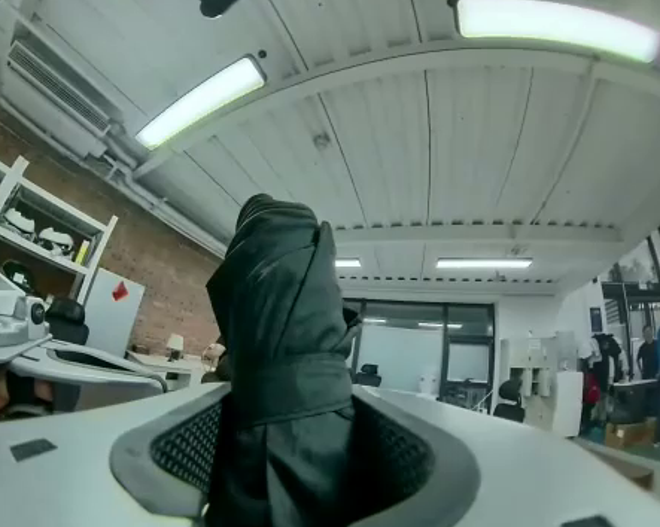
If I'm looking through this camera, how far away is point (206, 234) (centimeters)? 297.3 cm or so.
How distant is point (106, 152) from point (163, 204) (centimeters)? approx 90.6 cm
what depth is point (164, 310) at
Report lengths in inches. I'd estimate 105.3 in.
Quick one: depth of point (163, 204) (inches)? 89.1 in.
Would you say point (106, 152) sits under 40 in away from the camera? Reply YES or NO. NO
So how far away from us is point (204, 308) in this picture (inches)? The depth is 133.6 in.
